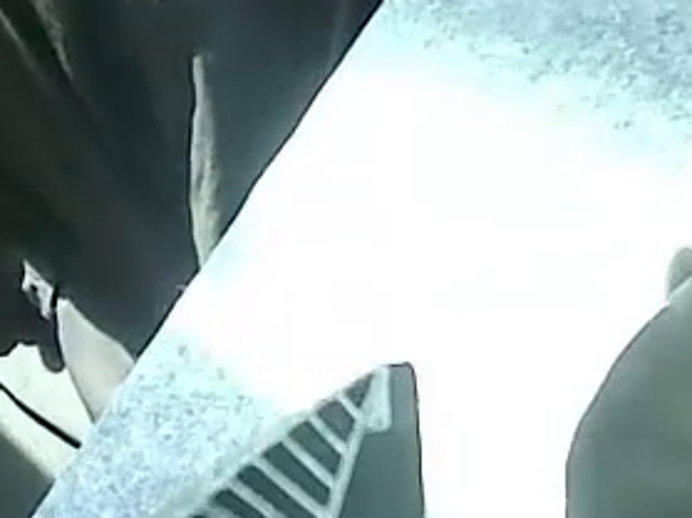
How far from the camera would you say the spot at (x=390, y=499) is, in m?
0.120 m.
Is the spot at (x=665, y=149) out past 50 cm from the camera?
No.
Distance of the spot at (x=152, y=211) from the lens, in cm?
66.3 cm.
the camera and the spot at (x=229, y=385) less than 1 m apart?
Yes.
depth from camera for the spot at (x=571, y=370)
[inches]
14.7 in.
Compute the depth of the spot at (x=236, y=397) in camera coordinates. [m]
0.437 m.
